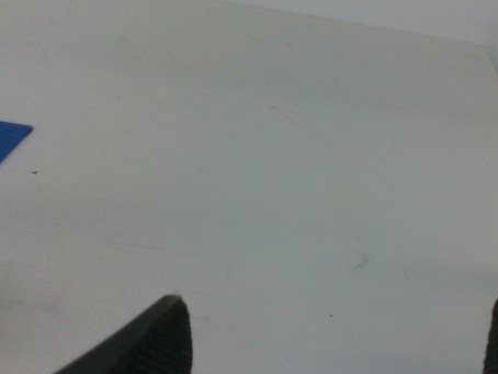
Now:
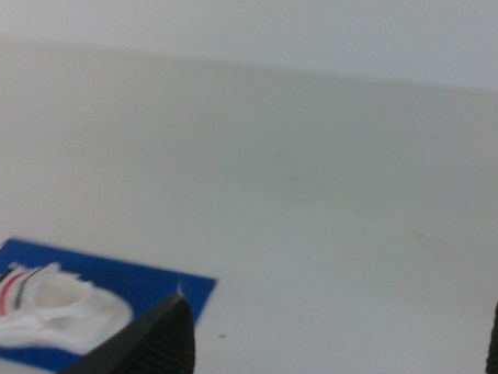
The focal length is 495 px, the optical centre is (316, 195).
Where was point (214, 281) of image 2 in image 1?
[32, 128]
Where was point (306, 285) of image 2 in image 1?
[147, 135]
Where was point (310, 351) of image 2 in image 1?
[145, 185]
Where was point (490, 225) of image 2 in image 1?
[347, 104]
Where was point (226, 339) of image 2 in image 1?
[40, 172]
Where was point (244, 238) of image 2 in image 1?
[76, 94]
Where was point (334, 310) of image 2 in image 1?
[176, 155]
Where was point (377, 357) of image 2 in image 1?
[222, 191]
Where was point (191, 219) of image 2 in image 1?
[13, 76]
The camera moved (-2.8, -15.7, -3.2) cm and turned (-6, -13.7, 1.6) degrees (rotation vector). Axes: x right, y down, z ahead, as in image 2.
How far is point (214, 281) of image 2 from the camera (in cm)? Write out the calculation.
In image 1: (32, 128)
Lens distortion: small
Without the rotation = (32, 128) rotated by (6, 13.7, -1.6) degrees = (167, 89)
Shift in y = 89 − 281 = -192 px
Pixels from centre = 89 − 195 = -106 px
Depth = (focal length × move down − pixels from centre × move ahead) ÷ shift = (495 × (-15.7) − (-106) × (-3.2)) ÷ (-192) = (-7771.5 − 339.2) ÷ (-192) = -8110.7 ÷ (-192) = 42.2 cm
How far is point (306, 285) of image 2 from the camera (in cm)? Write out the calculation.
In image 1: (147, 135)
Lens distortion: small
Without the rotation = (147, 135) rotated by (6, 13.7, -1.6) degrees = (267, 89)
Shift in y = 89 − 285 = -196 px
Pixels from centre = 89 − 195 = -106 px
Depth = (focal length × move down − pixels from centre × move ahead) ÷ shift = (495 × (-15.7) − (-106) × (-3.2)) ÷ (-196) = (-7771.5 − 339.2) ÷ (-196) = -8110.7 ÷ (-196) = 41.4 cm
